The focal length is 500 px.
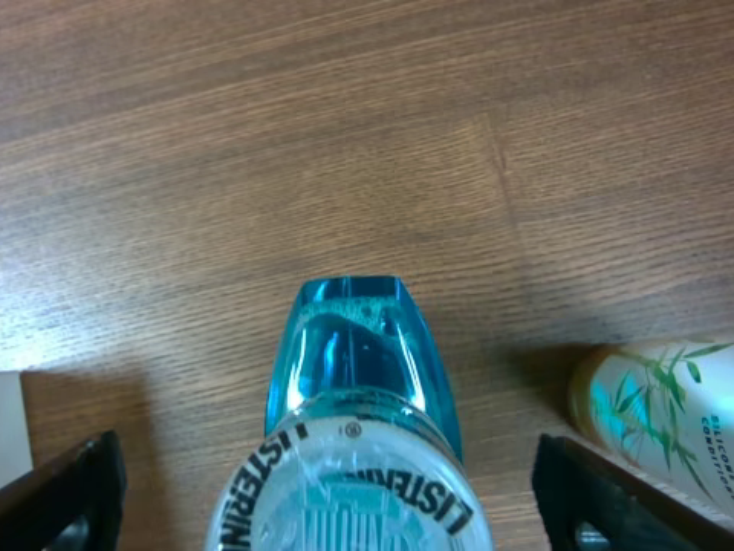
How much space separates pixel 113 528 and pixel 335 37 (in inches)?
9.16

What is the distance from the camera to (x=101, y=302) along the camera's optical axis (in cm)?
23.2

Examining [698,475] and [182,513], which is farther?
[182,513]

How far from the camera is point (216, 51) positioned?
9.82 inches

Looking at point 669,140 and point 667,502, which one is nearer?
point 667,502

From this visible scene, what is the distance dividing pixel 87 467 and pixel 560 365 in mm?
194

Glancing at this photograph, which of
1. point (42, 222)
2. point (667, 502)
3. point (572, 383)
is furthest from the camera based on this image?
point (42, 222)

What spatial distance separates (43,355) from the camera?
0.23m

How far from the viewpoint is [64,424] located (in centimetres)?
22.4

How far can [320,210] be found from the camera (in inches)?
9.27

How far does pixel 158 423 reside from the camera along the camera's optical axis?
0.22 m

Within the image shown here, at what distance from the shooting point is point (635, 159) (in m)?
0.23

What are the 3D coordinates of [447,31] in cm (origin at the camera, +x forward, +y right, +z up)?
(24.7, 3.9, 12.1)

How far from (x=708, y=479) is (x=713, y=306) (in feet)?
0.38

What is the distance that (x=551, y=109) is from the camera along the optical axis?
0.24 meters

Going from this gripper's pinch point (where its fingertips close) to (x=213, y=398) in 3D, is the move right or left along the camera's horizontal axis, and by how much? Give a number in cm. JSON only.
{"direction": "left", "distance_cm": 6.5}

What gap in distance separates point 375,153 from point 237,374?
122 mm

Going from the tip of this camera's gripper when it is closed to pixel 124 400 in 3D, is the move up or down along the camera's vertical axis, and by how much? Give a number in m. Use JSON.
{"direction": "down", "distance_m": 0.024}

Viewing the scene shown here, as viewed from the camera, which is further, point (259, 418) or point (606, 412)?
point (259, 418)

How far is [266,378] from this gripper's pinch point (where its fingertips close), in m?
0.14

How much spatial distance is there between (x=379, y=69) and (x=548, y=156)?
0.09 m

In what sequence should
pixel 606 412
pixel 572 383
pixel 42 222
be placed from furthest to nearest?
pixel 42 222 > pixel 572 383 > pixel 606 412

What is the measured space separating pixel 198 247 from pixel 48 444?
0.379ft

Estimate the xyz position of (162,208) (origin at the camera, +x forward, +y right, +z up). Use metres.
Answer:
(0.238, -0.100, 0.033)

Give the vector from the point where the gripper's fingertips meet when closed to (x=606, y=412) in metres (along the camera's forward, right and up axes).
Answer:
(0.087, 0.091, -0.014)

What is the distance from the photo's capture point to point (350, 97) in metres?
0.24

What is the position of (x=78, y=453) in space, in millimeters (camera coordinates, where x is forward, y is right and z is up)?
(77, -47, -29)
